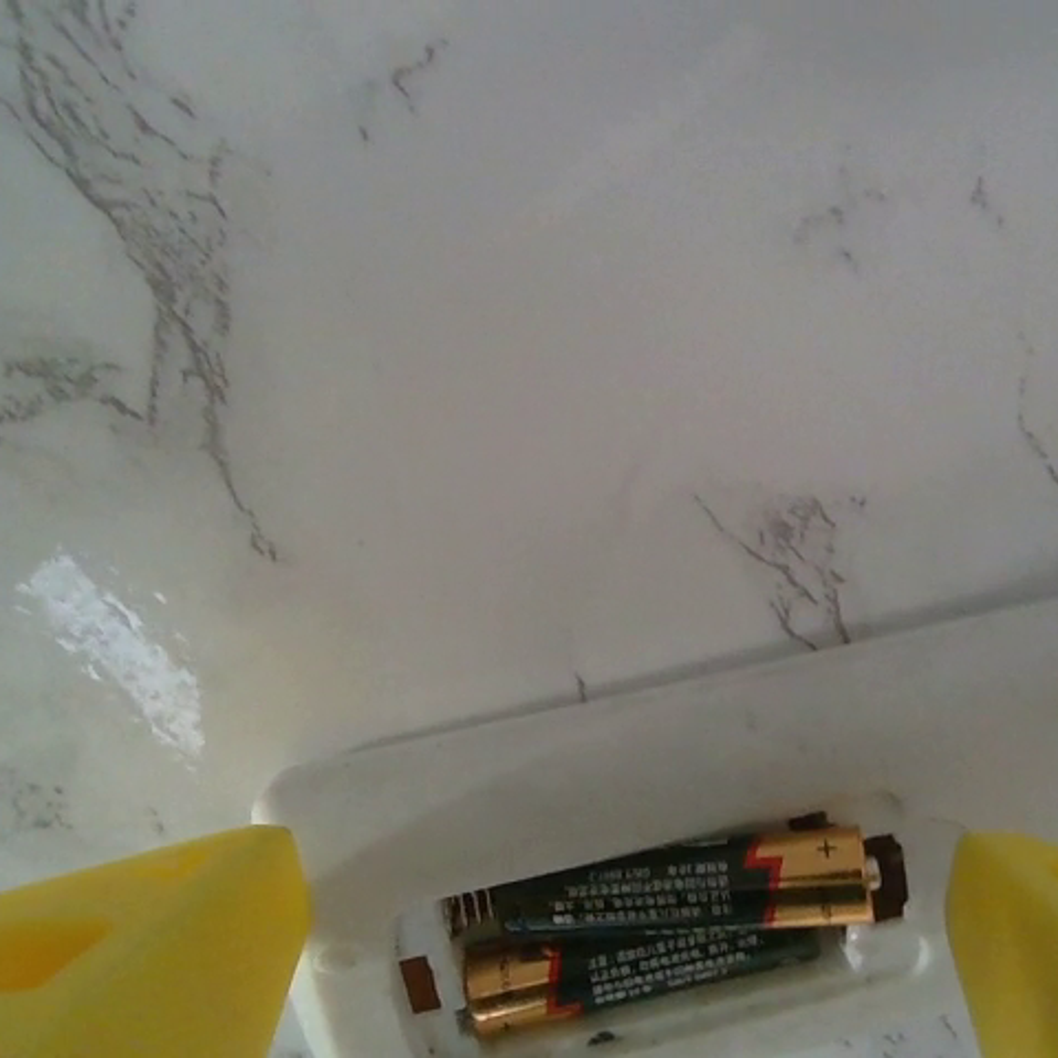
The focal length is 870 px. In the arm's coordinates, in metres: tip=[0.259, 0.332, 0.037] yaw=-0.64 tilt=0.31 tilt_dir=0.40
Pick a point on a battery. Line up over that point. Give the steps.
Battery: at (519, 986)
Going straight down, the gripper lands at: (611, 827)
Error right in the picture ≈ -0.011 m
Error up in the picture ≈ -0.018 m
Picture right, in the arm's axes = (cos(yaw), sin(yaw)) = (cos(-0.64), sin(-0.64)) = (0.802, -0.597)
Picture up, in the arm's axes = (-sin(yaw), cos(yaw)) = (0.597, 0.802)
Move = error right * picture right + error up * picture up = -0.011 * (0.802, -0.597) + (-0.018) * (0.597, 0.802) = (-0.020, -0.008) m
Target = tip + move = (0.259, 0.332) + (-0.020, -0.008) = (0.239, 0.324) m
Length of the move = sqrt((-0.020)^2 + (-0.008)^2) = 0.022 m
Lined up to begin with (within 0.02 m)? 0.022 >= 0.02, so no
